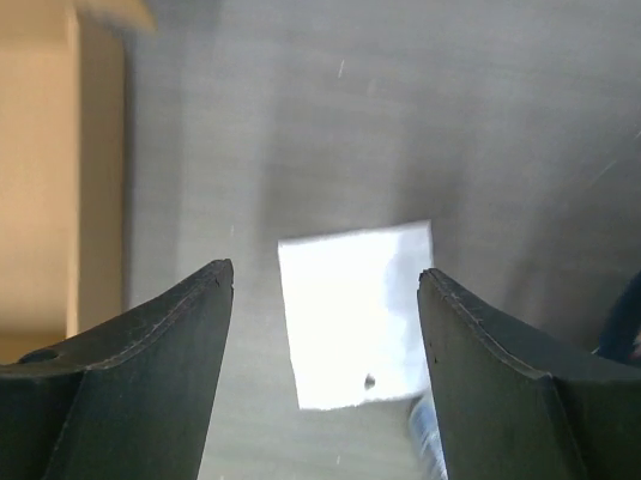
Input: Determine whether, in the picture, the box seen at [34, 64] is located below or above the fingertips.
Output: above
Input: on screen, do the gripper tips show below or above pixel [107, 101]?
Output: below
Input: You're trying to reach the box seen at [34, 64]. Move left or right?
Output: left
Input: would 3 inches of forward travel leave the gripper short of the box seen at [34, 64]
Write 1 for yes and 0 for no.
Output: 1
